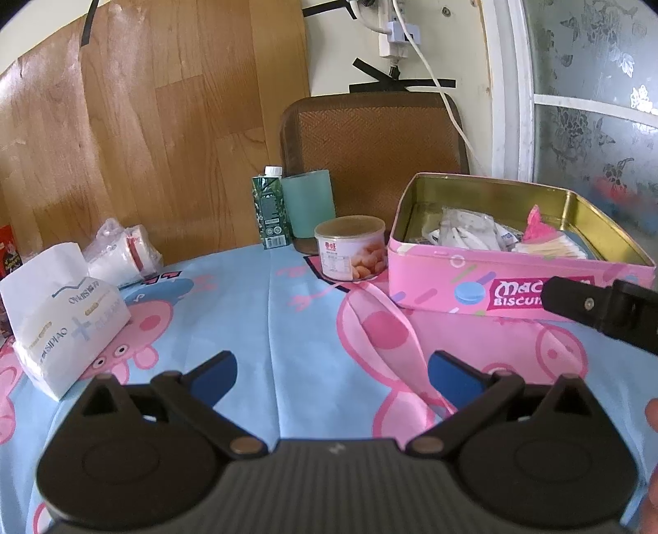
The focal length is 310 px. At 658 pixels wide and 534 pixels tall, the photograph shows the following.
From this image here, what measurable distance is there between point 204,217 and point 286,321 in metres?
0.328

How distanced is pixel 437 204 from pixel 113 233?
567 millimetres

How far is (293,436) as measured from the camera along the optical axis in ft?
0.605

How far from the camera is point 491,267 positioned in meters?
0.243

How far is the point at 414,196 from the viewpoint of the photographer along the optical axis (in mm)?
490

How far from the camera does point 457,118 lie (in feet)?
1.728

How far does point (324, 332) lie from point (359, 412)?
9.3 centimetres

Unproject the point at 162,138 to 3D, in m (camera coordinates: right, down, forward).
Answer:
(-0.300, -0.246, 0.424)

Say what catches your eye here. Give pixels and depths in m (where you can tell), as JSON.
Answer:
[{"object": "tissue pack", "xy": [61, 311]}, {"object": "can", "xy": [352, 255], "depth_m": 0.340}, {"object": "bagged white roll", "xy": [119, 250], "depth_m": 0.388}]

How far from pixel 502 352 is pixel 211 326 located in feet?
0.918

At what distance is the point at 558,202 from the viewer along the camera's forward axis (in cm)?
42.9

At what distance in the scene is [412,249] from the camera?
0.262 metres

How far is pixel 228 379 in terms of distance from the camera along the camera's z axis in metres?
0.119

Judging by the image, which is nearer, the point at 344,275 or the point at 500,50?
the point at 344,275

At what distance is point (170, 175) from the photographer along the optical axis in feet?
1.516

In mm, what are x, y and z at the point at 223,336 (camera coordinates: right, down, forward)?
(-111, 54, 286)

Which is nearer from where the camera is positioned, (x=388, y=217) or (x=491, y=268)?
(x=491, y=268)

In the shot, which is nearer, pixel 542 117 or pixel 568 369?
pixel 568 369
